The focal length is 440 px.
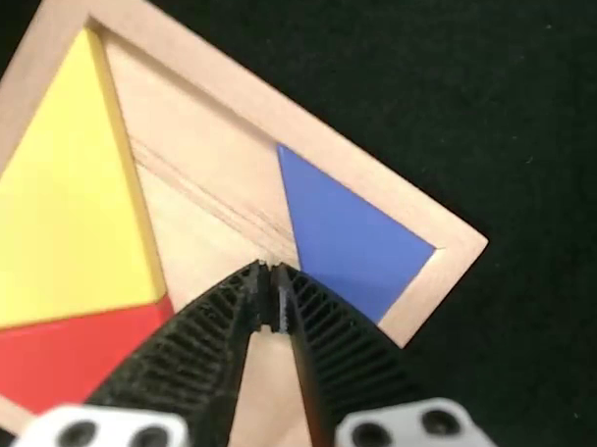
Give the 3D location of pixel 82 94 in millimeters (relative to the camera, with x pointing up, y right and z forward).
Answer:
(31, -52, 109)

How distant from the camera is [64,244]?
11.6 cm

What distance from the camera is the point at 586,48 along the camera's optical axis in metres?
0.113

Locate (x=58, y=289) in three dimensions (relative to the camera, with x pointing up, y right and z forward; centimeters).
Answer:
(-1.7, -6.3, 11.8)

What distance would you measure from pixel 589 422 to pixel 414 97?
0.114 metres

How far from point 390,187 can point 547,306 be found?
0.059 meters

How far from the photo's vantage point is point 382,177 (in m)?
0.116

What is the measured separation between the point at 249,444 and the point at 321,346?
0.059 metres

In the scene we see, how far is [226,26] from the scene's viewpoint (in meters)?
0.111

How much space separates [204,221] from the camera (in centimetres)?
12.0

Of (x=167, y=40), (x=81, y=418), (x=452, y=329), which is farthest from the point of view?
(x=452, y=329)

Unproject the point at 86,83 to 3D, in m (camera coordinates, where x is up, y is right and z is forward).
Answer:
(0.034, -0.051, 0.108)

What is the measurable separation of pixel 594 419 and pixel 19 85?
187 millimetres

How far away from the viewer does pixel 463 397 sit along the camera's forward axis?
13.5 centimetres

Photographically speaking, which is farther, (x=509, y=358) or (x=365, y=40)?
(x=509, y=358)

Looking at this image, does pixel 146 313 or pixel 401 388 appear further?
pixel 146 313

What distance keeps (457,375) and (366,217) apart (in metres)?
0.058

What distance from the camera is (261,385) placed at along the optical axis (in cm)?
13.2

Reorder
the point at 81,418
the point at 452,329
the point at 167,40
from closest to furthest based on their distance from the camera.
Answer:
1. the point at 81,418
2. the point at 167,40
3. the point at 452,329

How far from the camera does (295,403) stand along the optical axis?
13.3 cm

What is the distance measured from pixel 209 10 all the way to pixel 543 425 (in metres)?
0.153

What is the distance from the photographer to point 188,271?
123 mm
